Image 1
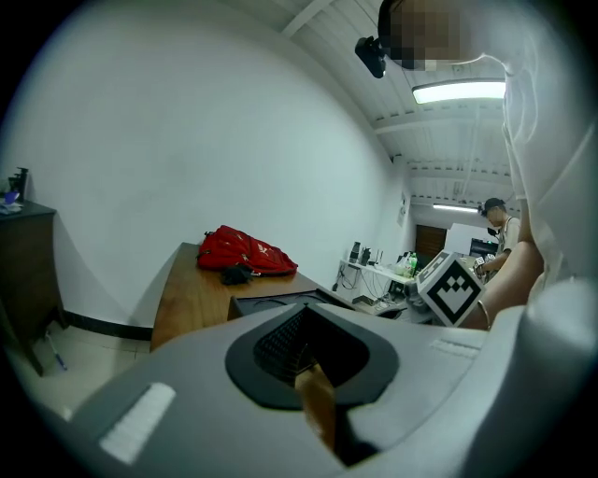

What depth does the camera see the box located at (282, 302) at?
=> 28.2 centimeters
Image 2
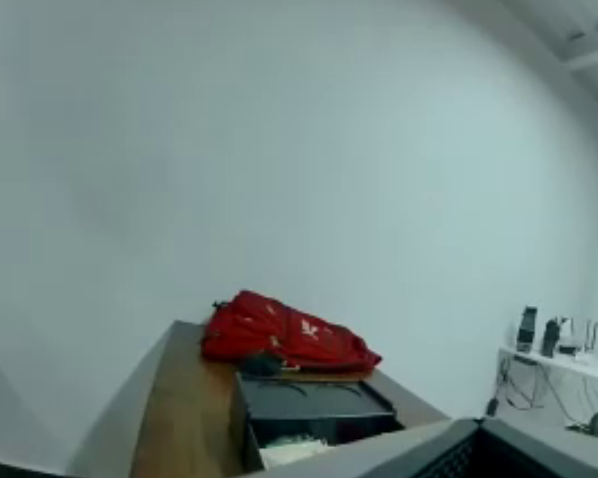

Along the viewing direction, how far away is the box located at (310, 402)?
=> 53.5 centimeters
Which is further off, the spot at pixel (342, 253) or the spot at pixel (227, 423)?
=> the spot at pixel (342, 253)
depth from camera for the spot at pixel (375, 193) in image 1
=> 191.8 centimeters
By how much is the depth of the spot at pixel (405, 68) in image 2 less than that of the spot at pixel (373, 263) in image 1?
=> 24.0 centimeters
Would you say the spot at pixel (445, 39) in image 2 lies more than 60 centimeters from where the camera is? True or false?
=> true
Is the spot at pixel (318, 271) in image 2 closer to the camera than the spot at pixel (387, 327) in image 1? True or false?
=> false
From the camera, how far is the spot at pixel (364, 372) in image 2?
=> 95.2 centimeters
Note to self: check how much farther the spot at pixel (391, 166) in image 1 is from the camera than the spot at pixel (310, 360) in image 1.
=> 205.4 centimeters
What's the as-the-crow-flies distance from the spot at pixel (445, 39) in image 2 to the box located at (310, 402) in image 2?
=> 166.0 centimeters
